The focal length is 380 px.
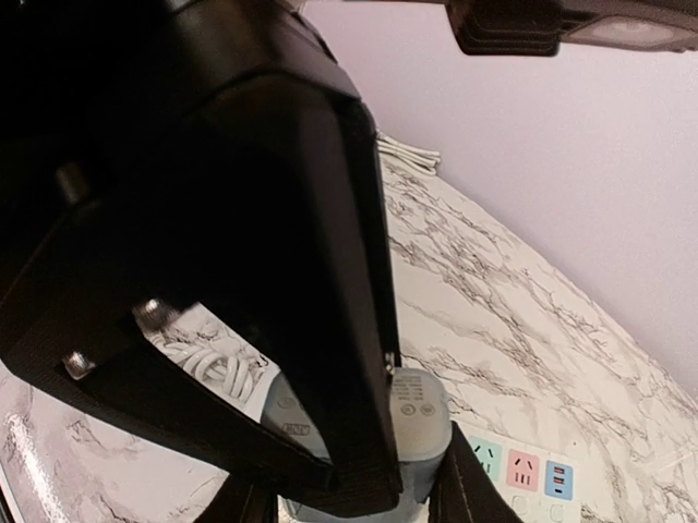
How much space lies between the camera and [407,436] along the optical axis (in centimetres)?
7.3

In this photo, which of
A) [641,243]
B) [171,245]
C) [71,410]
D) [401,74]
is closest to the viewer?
[171,245]

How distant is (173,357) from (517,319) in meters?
0.39

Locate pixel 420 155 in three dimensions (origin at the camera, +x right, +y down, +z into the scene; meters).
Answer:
(0.142, -0.184, 0.640)

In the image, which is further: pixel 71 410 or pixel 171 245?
pixel 71 410

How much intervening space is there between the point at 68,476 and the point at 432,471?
0.27 metres

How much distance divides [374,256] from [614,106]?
0.55 m

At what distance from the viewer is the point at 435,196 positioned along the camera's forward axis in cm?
59.5

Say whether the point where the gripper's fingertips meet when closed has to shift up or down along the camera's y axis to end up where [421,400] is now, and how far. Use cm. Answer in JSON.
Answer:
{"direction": "up", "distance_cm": 1.9}

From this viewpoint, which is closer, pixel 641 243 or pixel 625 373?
pixel 625 373

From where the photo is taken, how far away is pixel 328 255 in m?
0.04

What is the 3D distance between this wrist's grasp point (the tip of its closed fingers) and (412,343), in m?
0.28

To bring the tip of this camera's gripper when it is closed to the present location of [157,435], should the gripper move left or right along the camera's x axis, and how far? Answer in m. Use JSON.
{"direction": "left", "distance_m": 0.032}

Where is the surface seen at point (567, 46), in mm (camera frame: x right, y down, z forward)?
(338, -316, 426)

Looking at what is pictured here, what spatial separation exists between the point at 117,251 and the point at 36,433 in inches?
11.61

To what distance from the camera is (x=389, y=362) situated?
90mm

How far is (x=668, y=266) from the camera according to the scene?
0.42 metres

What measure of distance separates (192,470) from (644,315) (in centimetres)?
64.3

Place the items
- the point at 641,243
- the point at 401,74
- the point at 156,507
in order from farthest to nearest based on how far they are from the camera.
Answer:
1. the point at 401,74
2. the point at 641,243
3. the point at 156,507

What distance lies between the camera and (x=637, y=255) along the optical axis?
45.3 centimetres

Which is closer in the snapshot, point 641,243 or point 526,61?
point 641,243

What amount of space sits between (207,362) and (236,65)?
11.76 inches

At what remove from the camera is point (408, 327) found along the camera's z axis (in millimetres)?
379

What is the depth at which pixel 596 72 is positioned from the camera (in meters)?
0.41

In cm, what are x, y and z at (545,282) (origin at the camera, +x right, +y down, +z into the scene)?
(30.8, 3.5, 50.7)

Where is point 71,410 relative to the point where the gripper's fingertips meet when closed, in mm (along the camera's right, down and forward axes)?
(-208, 65, 129)

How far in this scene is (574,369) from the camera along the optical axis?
0.39 meters
